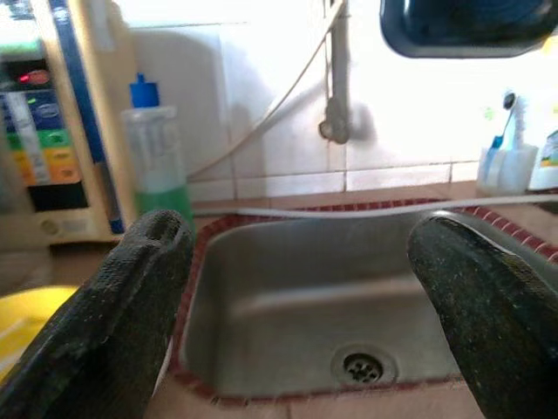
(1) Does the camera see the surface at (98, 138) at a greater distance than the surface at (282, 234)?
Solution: No
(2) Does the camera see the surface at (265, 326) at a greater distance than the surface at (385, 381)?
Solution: Yes
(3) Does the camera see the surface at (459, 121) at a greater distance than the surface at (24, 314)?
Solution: Yes
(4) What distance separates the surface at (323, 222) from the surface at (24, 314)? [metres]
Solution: 0.376
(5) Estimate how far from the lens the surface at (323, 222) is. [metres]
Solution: 0.529
